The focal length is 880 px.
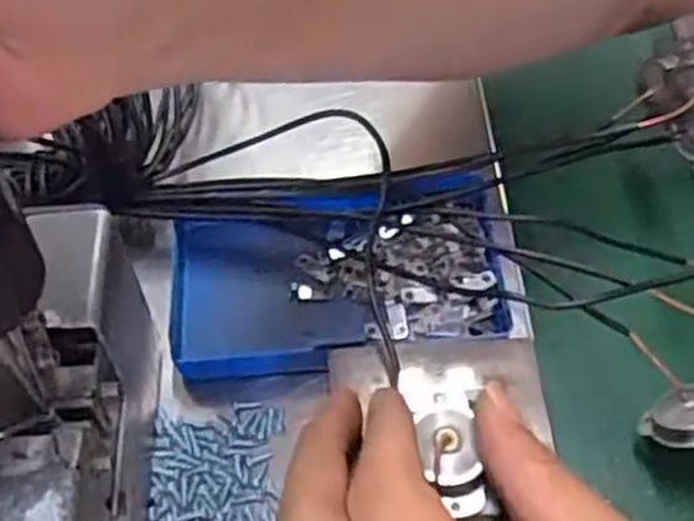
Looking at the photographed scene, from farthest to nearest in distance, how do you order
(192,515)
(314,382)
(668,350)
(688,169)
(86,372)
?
(688,169) → (668,350) → (314,382) → (192,515) → (86,372)

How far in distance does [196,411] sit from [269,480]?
3.4cm

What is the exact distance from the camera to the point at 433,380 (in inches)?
10.55

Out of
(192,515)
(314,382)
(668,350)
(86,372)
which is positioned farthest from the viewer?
(668,350)

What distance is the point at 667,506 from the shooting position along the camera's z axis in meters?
0.29

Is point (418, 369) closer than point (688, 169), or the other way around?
point (418, 369)

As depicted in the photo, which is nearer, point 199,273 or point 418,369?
point 418,369

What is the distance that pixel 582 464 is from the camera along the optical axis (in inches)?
12.03

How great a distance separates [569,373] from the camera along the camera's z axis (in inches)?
12.57

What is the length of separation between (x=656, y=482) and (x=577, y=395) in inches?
1.52

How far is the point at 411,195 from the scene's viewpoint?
31.1cm

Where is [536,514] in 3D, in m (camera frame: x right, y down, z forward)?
(0.047, 0.063, 0.220)

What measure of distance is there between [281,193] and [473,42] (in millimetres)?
85

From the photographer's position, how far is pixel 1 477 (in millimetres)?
197

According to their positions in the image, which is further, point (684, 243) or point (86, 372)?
point (684, 243)

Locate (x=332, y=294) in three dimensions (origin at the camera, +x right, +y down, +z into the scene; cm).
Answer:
(-0.5, 1.2, 31.4)

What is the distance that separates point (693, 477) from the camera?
299 millimetres

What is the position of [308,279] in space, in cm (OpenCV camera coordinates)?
(-1.4, 0.7, 31.6)

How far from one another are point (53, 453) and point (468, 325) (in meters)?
0.15

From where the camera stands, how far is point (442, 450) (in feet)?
0.77

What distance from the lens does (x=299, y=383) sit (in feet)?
0.97

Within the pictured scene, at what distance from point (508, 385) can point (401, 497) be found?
7.4 centimetres

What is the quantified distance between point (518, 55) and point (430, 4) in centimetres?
7.1
